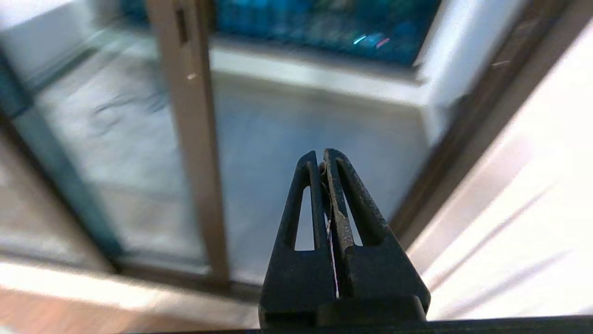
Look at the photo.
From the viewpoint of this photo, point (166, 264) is 1281 millimetres away.
